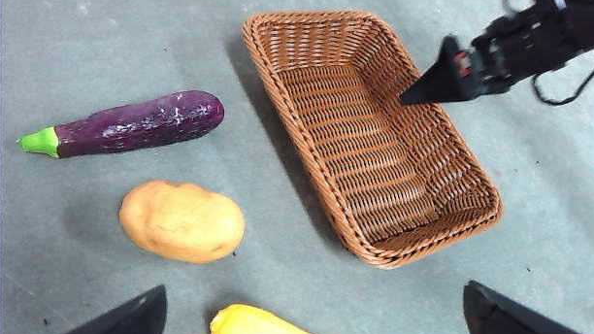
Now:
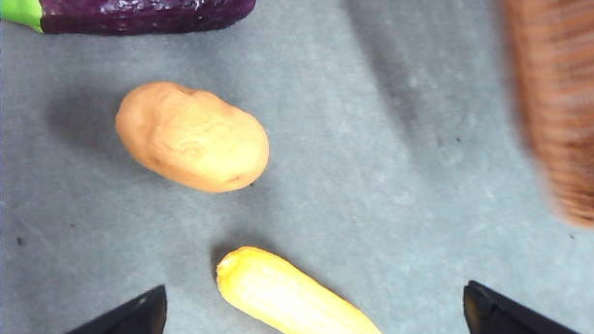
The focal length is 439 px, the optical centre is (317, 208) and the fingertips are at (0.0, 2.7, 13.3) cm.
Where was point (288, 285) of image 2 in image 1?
[272, 331]
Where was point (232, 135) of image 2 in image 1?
[212, 213]
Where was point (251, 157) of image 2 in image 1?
[230, 228]
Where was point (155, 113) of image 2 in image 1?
[150, 204]
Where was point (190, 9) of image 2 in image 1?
[173, 125]
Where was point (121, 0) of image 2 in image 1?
[119, 125]
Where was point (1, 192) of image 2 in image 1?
[29, 283]
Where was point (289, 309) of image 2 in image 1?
out of view
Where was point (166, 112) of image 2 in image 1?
[159, 202]
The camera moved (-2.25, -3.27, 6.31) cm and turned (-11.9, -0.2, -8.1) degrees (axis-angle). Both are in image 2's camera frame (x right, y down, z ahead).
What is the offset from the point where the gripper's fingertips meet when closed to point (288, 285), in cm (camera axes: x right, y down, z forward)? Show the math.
Match in image 1: (272, 331)
Lens distortion: small
With the camera's turn undone = (272, 331) rotated by (11.9, 0.2, 8.1) degrees = (265, 230)
Disparity in y = 230 − 285 = -55 px
Pixels from centre = 230 − 208 = 22 px
Depth = (focal length × move down − pixels from centre × move ahead) / disparity = (439 × (-3.27) − 22 × 6.31) / (-55) = (-1435.53 − 138.82) / (-55) = -1574.35 / (-55) = 28.6 cm
Right of the camera = (x − centre x) × depth / focal length = (288 − 317) × 28.6 / 439 = -1.9 cm
Down from the camera = (y − centre y) × depth / focal length = (285 − 208) × 28.6 / 439 = 5.0 cm
Offset = (right, down, depth) − fingertips = (-1.9, 5.0, 28.6) − (0.0, 2.7, 13.3) = (-1.9, 2.3, 15.3) cm
Would the fingertips close on that exact spot? no
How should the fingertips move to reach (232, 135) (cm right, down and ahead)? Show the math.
Match in image 1: (212, 213)
Lens distortion: small
With the camera's turn undone = (212, 213) rotated by (11.9, 0.2, 8.1) degrees = (218, 106)
Disparity in y = 106 − 135 = -29 px
Pixels from centre = 106 − 208 = -102 px
Depth = (focal length × move down − pixels from centre × move ahead) / disparity = (439 × (-3.27) − (-102) × 6.31) / (-29) = (-1435.53 − (-643.62)) / (-29) = -791.91 / (-29) = 27.3 cm
Right of the camera = (x − centre x) × depth / focal length = (232 − 317) × 27.3 / 439 = -5.3 cm
Down from the camera = (y − centre y) × depth / focal length = (135 − 208) × 27.3 / 439 = -4.5 cm
Offset = (right, down, depth) − fingertips = (-5.3, -4.5, 27.3) − (0.0, 2.7, 13.3) = (-5.3, -7.2, 14.0) cm
Would the fingertips close on that exact spot? no
